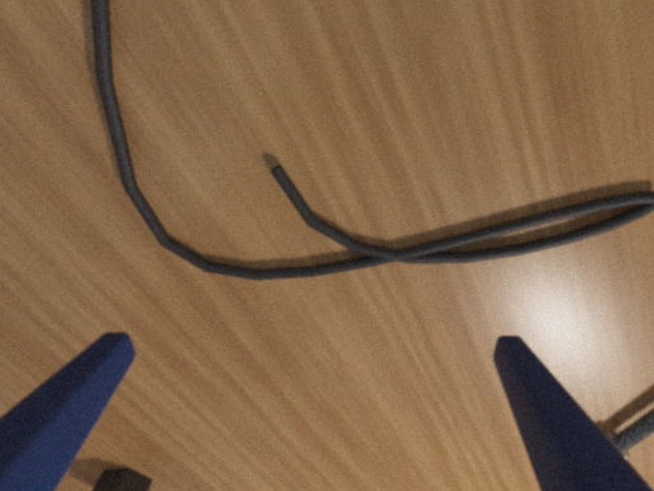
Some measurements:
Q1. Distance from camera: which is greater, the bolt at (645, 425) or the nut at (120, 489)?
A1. From the camera's viewpoint, the farther of the bolt at (645, 425) and the nut at (120, 489) is the nut.

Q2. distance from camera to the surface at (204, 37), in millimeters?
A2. The camera sees the surface at (204, 37) at a depth of 141 mm.

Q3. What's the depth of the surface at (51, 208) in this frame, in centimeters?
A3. The camera sees the surface at (51, 208) at a depth of 17.9 cm.

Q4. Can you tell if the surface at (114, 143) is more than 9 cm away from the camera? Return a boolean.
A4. True

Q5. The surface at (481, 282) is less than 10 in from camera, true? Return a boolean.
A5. True

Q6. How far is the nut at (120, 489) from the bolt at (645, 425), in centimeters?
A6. Measured point to point, the nut at (120, 489) and the bolt at (645, 425) are 32.0 cm apart.

